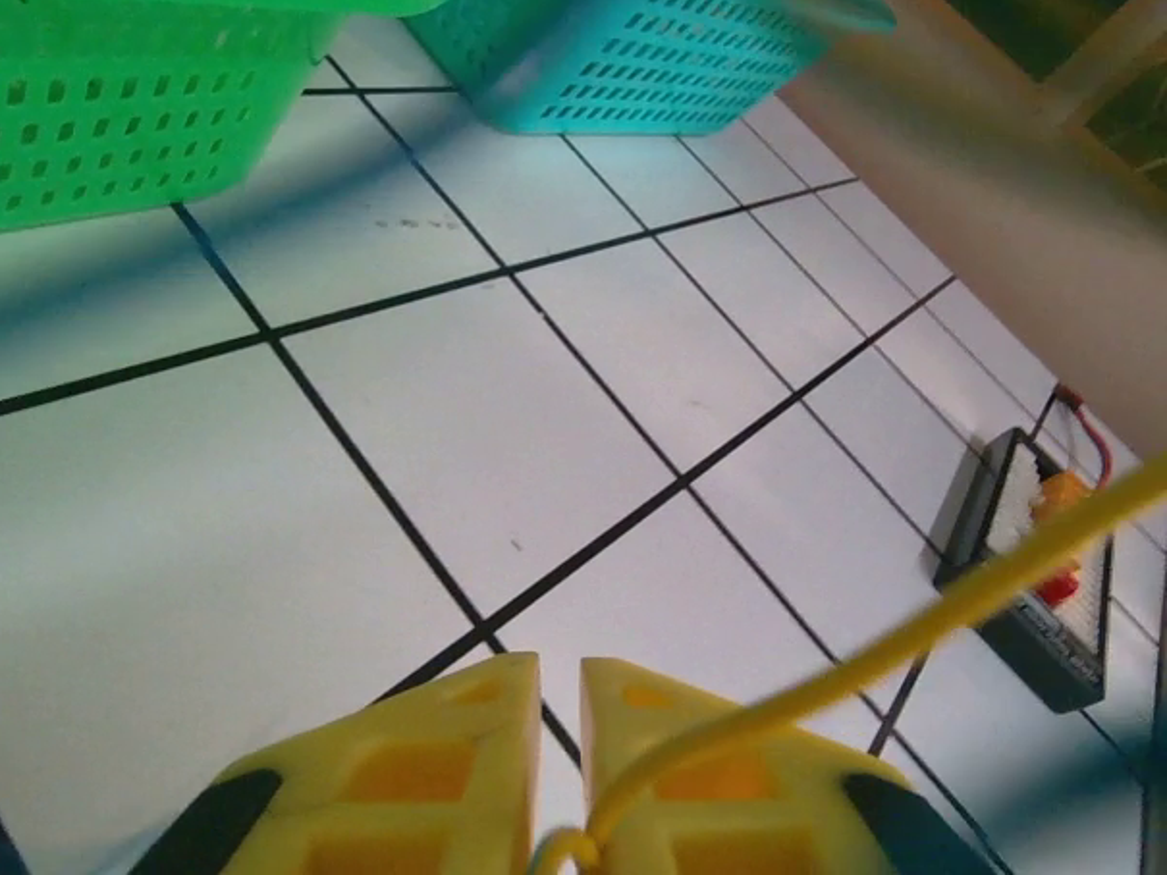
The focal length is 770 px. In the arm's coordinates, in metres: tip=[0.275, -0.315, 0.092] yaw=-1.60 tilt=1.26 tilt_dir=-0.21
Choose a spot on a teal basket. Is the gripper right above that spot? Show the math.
Teal basket: pixel (564, 41)
Spot straight below the gripper: (344, 846)
Offset right in the picture ≈ 0.015 m
Offset up in the picture ≈ 0.268 m
Picture right, in the arm's axes = (cos(yaw), sin(yaw)) = (cos(-1.60), sin(-1.60)) = (-0.029, -1.000)
Picture up, in the arm's axes = (-sin(yaw), cos(yaw)) = (1.000, -0.029)
Move = offset right × picture right + offset up × picture up = 0.015 × (-0.029, -1.000) + 0.268 × (1.000, -0.029) = (0.268, -0.023) m
Goal = tip + move = (0.275, -0.315) + (0.268, -0.023) = (0.543, -0.338) m
Length of the move = √(0.268² + (-0.023)²) = 0.269 m
Lined up (within 0.02 m)? 0.269 ≥ 0.02, so no
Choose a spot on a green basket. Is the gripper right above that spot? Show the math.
Green basket: pixel (110, 79)
Spot straight below the gripper: (344, 846)
Offset right in the picture ≈ -0.092 m
Offset up in the picture ≈ 0.117 m
Picture right, in the arm's axes = (cos(yaw), sin(yaw)) = (cos(-1.60), sin(-1.60)) = (-0.029, -1.000)
Picture up, in the arm's axes = (-sin(yaw), cos(yaw)) = (1.000, -0.029)
Move = offset right × picture right + offset up × picture up = -0.092 × (-0.029, -1.000) + 0.117 × (1.000, -0.029) = (0.120, 0.089) m
Goal = tip + move = (0.275, -0.315) + (0.120, 0.089) = (0.395, -0.226) m
Length of the move = √(0.120² + 0.089²) = 0.149 m
Lined up (within 0.02 m)? 0.149 ≥ 0.02, so no
